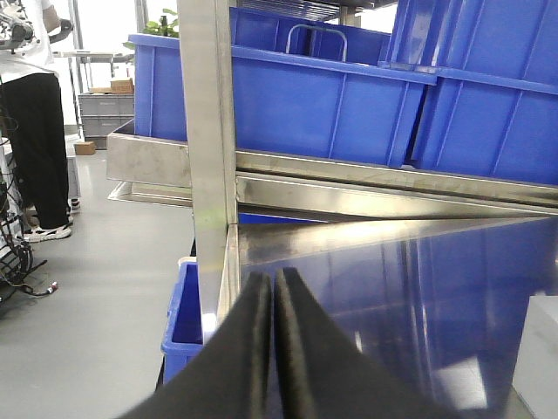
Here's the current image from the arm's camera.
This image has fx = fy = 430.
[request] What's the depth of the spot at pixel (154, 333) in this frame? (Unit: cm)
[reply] 163.5
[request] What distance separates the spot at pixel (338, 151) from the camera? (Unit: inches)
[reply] 28.1
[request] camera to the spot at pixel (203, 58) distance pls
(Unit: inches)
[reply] 22.4
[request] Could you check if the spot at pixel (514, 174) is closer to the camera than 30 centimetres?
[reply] No
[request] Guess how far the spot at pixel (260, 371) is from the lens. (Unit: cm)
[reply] 7.5
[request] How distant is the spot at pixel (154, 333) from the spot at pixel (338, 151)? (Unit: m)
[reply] 1.227
